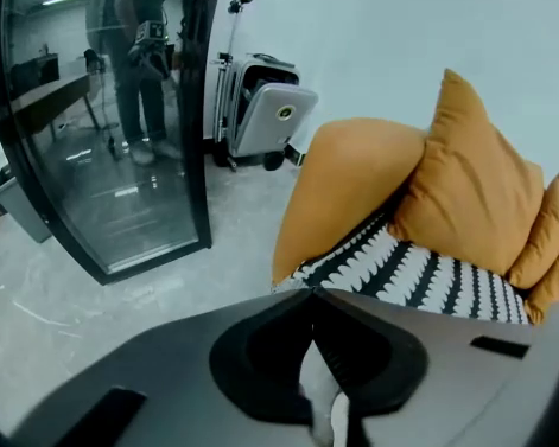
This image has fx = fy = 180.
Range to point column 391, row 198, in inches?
12 inches
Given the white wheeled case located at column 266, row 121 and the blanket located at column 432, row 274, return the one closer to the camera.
the blanket
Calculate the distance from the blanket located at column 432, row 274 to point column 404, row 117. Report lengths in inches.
27 inches
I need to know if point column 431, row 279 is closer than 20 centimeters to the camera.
no
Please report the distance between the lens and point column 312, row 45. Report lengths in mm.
692 millimeters
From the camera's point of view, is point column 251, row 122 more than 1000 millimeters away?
no
